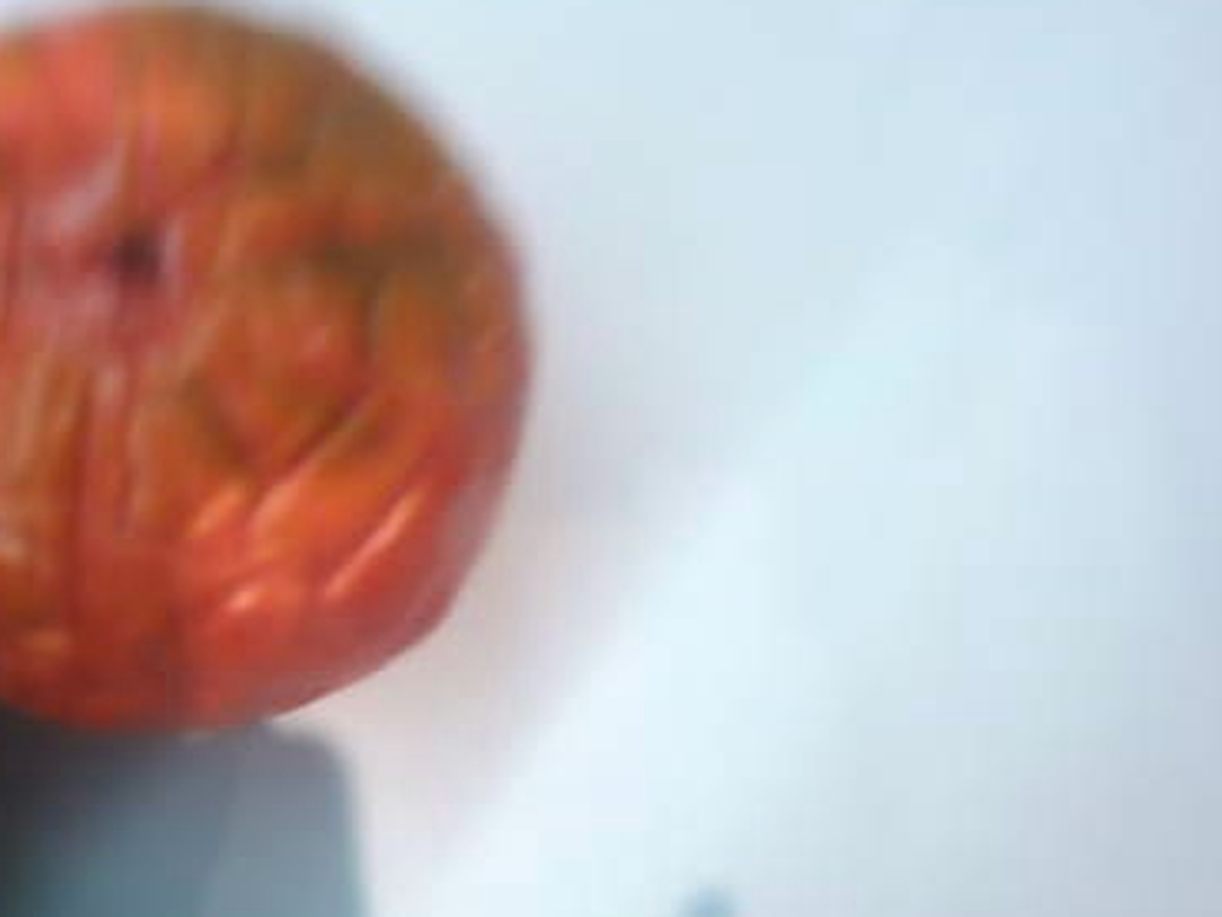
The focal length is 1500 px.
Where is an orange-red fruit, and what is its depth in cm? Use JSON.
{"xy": [177, 330], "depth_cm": 12.5}
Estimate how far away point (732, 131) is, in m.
0.214
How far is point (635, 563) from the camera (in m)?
0.207
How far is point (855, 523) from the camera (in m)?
0.215
